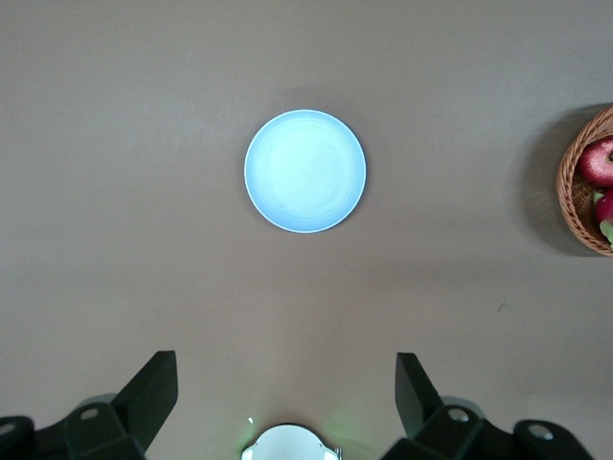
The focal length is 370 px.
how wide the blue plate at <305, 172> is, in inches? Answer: Something like 7.9 in.
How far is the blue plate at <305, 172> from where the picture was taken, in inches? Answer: About 24.6 in.
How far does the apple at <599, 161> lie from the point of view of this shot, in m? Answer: Depth: 0.530 m.
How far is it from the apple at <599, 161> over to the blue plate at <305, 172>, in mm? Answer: Somewhere around 435 mm.
